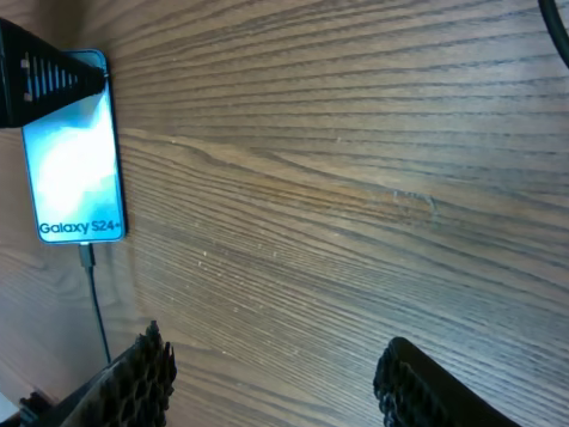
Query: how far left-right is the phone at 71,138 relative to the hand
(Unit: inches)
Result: Left by 7.2in.
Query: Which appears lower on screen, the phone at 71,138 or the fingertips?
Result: The fingertips.
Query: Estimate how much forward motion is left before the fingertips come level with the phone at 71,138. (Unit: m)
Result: 0.253m.
